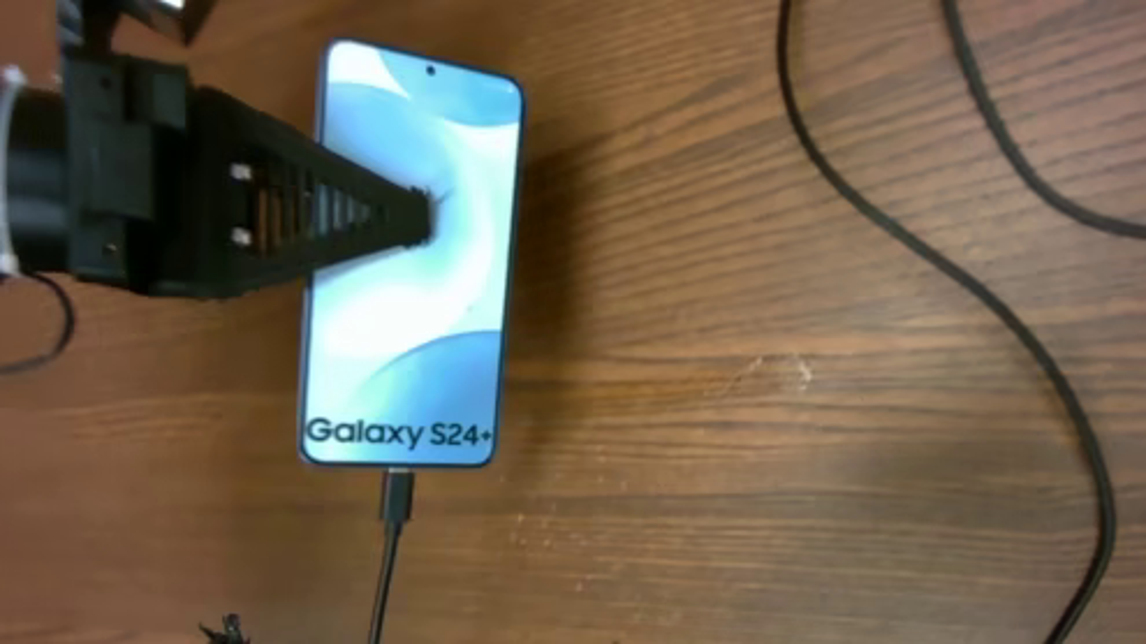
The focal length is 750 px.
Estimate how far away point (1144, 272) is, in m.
0.289
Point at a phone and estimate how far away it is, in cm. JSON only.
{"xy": [417, 114], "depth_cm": 28.8}
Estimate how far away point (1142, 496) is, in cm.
29.4
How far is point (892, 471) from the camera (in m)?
0.329
